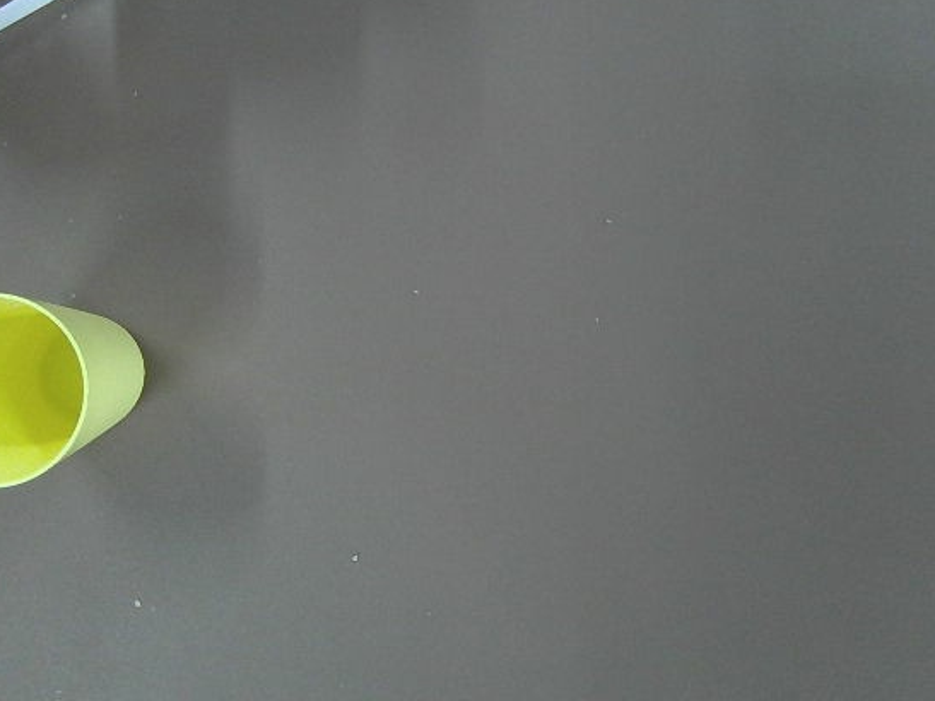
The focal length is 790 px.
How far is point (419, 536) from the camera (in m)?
0.39
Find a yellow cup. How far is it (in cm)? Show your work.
Position in the image: (29, 377)
Edge pixels: (34, 301), (34, 476)
Size in pixels = 476 - 301 = 175 px
Actual size ~ 7.8 cm
Depth = focal length * actual size / size in pixels = 790 * 7.8 / 175 = 35.2 cm
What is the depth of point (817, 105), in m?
0.40
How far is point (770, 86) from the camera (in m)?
0.39
